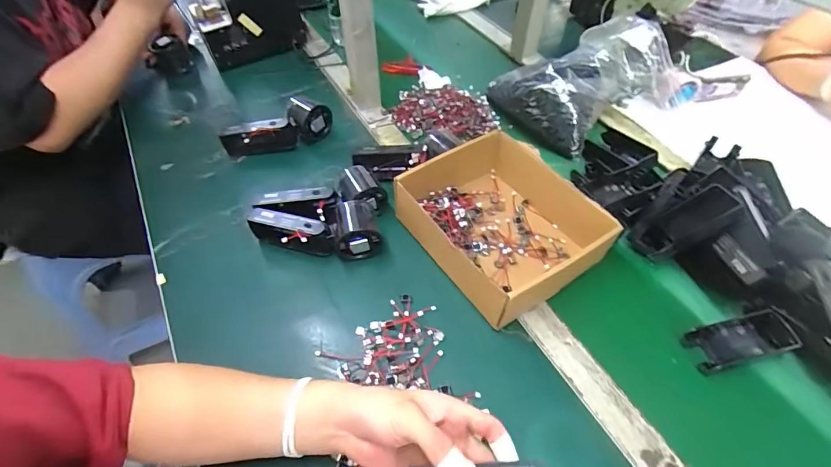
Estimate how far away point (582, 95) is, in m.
0.62
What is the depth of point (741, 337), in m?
0.44
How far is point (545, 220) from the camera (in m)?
0.49
